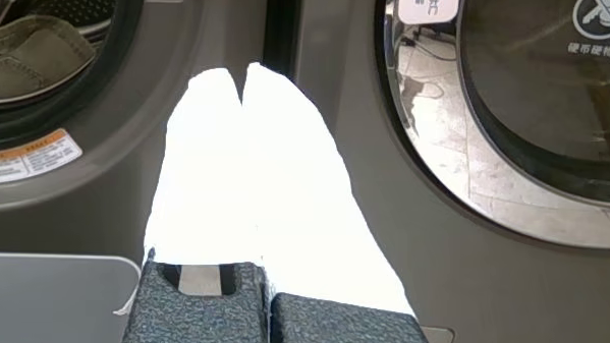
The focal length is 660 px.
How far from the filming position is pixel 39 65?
0.676 meters

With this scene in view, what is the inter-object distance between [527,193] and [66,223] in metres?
0.505

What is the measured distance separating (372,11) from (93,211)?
38.5 centimetres

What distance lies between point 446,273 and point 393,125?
217mm

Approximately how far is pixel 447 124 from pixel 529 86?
83 mm

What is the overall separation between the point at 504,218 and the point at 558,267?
0.368ft

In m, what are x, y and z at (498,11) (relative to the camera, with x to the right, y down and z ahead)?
(0.171, -0.145, 0.621)

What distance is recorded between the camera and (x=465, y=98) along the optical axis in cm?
66.0

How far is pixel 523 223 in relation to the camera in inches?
29.71

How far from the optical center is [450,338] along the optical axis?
87.9 cm

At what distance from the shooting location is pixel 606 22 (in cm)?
64.0

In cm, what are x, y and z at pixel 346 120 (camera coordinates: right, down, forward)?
(4.0, -5.3, 68.7)

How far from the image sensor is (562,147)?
71.5cm

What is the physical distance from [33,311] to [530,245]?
1.816 ft

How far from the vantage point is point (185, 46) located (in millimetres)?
633

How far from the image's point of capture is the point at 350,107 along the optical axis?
0.678 meters

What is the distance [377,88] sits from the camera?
66.4cm

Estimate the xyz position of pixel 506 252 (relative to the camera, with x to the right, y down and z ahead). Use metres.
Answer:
(0.220, 0.088, 0.797)
